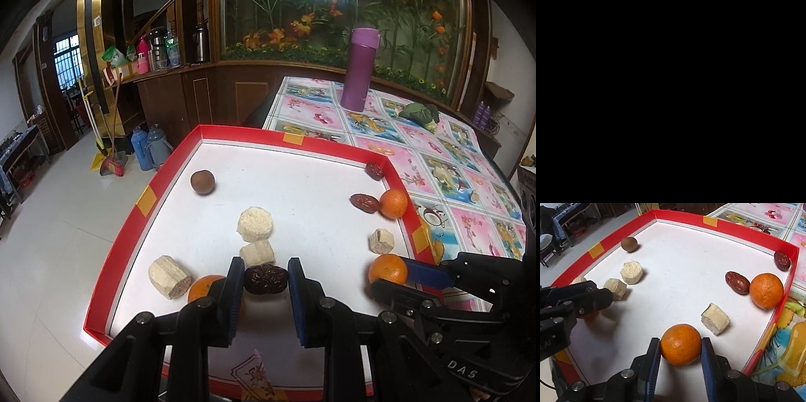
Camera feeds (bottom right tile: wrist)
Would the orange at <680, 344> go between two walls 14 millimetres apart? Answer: No.
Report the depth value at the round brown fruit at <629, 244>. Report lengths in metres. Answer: It's roughly 0.231 metres from the lens.
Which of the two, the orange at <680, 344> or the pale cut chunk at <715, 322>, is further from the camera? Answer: It's the pale cut chunk.
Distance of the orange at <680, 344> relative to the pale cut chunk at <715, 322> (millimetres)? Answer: Around 37 millimetres, point to point.
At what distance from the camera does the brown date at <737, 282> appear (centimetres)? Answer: Approximately 15.6 centimetres.
